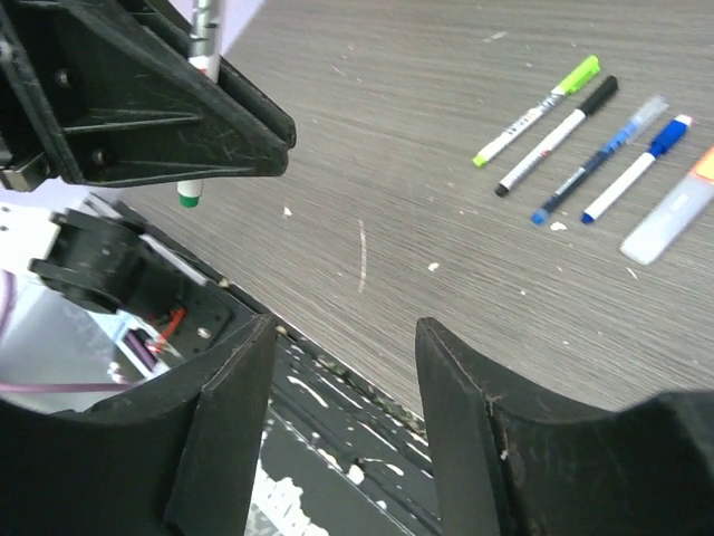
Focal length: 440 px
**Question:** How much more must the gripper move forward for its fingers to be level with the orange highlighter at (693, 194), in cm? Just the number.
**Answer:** 15.8

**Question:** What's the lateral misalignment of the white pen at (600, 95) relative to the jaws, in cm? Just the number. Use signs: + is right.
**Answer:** 21.8

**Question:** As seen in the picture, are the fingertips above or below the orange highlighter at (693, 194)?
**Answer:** below

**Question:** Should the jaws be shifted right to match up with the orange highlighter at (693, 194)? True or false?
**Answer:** true

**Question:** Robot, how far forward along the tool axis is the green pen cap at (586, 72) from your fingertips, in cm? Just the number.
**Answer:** 30.7

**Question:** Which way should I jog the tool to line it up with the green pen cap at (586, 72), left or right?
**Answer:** right

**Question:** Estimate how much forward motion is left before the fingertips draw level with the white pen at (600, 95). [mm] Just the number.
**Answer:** 276

